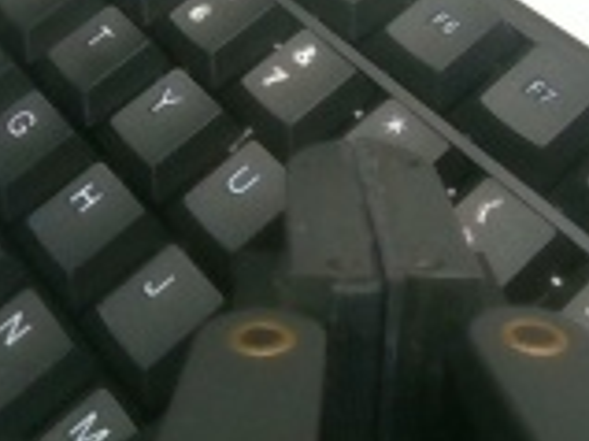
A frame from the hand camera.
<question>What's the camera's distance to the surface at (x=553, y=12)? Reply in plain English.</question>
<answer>The surface at (x=553, y=12) has a depth from the camera of 5.8 inches.</answer>
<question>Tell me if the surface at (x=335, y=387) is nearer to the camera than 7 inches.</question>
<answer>yes</answer>
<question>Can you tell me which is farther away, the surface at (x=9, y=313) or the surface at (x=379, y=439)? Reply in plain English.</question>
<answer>Of the surface at (x=9, y=313) and the surface at (x=379, y=439), the one with the larger depth is the surface at (x=9, y=313).</answer>
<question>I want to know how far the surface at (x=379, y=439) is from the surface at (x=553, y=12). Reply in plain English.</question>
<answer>The vector from the surface at (x=379, y=439) to the surface at (x=553, y=12) has a length of 3.9 inches.</answer>
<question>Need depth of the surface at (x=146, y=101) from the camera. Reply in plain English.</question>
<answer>The depth of the surface at (x=146, y=101) is 4.8 inches.</answer>
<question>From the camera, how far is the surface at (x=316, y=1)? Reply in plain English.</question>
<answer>The surface at (x=316, y=1) has a depth from the camera of 5.1 inches.</answer>
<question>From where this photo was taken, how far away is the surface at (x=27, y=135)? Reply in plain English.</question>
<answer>Measured from the camera, the surface at (x=27, y=135) is 4.8 inches away.</answer>
